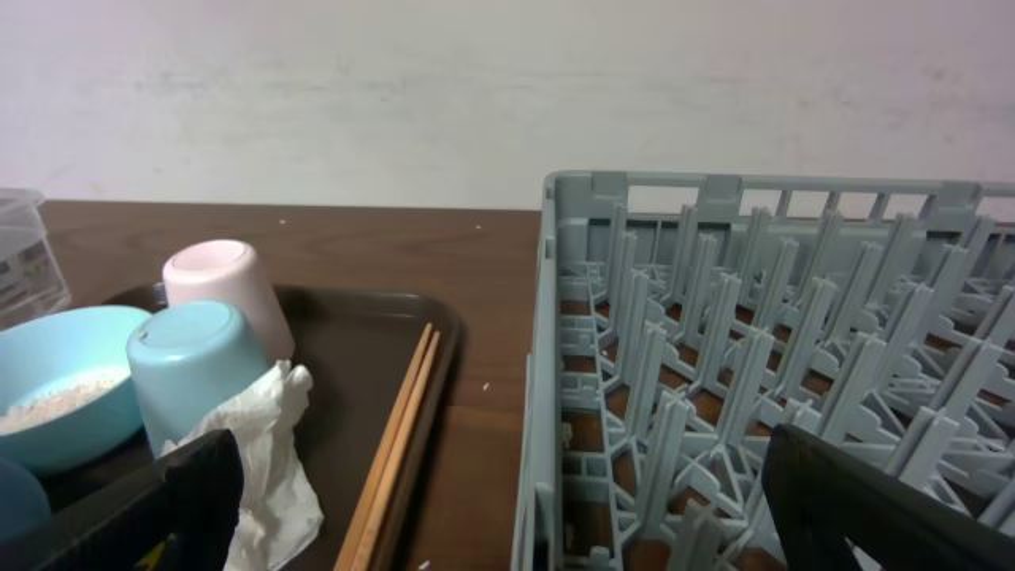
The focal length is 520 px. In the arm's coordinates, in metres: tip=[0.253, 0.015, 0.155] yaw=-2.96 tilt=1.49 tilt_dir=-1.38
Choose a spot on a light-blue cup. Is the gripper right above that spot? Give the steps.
Light-blue cup: at (195, 354)
Going straight down, the gripper lands: below the image
Gap right in the image ≈ -0.152 m
Gap up in the image ≈ 0.132 m
Image right, in the arm's axes = (cos(yaw), sin(yaw)) = (cos(-2.96), sin(-2.96)) = (-0.984, -0.181)
Image up, in the arm's axes = (-sin(yaw), cos(yaw)) = (0.181, -0.984)
Move = gap right * image right + gap up * image up = -0.152 * (-0.984, -0.181) + 0.132 * (0.181, -0.984) = (0.173, -0.102) m
New position = tip + move = (0.253, 0.015) + (0.173, -0.102) = (0.426, -0.087) m
Length of the move = sqrt(0.173^2 + (-0.102)^2) = 0.201 m
Lined up (within 0.02 m)? 0.201 >= 0.02, so no
